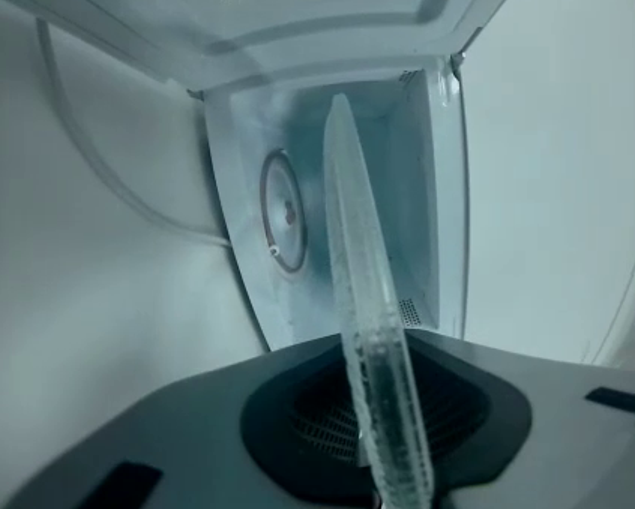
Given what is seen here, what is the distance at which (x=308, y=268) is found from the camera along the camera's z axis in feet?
1.290

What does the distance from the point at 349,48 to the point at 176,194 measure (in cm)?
19.1

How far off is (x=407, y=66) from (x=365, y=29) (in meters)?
0.060

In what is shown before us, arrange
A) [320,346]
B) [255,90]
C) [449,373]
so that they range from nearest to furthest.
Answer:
[449,373]
[320,346]
[255,90]

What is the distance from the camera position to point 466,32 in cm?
9.5

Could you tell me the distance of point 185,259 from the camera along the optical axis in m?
0.198

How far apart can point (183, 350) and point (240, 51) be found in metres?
0.235

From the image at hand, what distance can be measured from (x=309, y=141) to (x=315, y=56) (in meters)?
0.243

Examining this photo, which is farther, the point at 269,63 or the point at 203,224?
the point at 203,224

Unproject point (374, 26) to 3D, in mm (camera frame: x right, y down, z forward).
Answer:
(31, -161, 110)

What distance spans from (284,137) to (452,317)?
14.15 inches

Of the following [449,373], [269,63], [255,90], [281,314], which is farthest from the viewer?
[281,314]

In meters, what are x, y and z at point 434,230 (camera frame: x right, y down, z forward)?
(0.116, -0.023, 0.205)

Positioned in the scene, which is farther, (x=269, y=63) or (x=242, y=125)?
(x=242, y=125)

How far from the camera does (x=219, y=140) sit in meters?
0.197

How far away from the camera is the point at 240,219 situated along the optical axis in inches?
8.94

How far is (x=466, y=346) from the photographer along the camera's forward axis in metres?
0.081

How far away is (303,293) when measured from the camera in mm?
354

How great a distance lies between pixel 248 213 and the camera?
226 mm

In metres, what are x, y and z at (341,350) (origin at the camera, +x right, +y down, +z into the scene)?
(0.009, 0.042, 0.096)

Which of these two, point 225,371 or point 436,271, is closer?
point 225,371

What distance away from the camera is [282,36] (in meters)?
0.123

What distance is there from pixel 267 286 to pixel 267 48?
0.730ft
